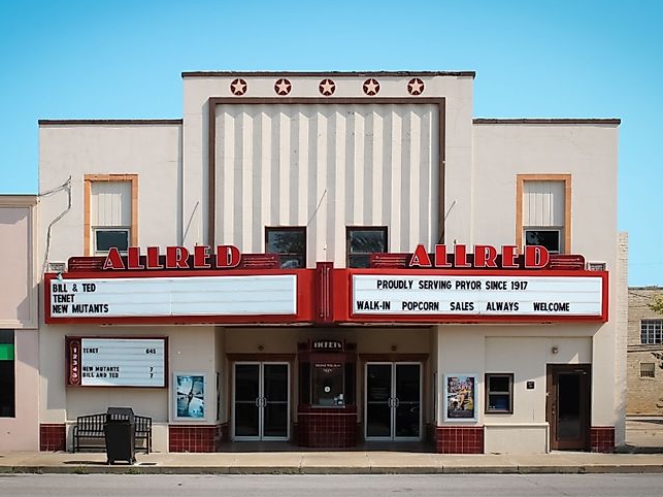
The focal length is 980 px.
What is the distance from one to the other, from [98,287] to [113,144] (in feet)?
12.4

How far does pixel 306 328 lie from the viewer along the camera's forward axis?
26.8 meters

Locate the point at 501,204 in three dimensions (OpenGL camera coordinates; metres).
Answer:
(4.36, 1.12, -25.07)

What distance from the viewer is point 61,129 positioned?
25.2 m

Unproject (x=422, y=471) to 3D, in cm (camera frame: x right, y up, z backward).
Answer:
(207, -508, -2224)

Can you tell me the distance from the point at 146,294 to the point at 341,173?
5.81m

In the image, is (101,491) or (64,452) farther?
(64,452)

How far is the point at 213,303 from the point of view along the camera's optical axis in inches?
936

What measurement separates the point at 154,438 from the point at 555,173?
1222cm

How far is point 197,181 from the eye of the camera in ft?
82.5

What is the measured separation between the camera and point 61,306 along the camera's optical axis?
2446 cm

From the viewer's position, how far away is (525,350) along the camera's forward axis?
24937 mm

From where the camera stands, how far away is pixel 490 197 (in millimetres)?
25079

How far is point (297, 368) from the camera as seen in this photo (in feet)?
88.7

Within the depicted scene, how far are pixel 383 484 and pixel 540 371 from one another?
260 inches

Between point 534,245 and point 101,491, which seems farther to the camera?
point 534,245

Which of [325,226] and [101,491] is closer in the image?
[101,491]

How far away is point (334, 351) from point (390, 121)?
6.18m

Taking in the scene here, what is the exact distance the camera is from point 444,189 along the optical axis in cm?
2496

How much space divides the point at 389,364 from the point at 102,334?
790cm

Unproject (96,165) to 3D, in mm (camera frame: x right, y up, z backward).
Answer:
(-6080, 2147, -25209)
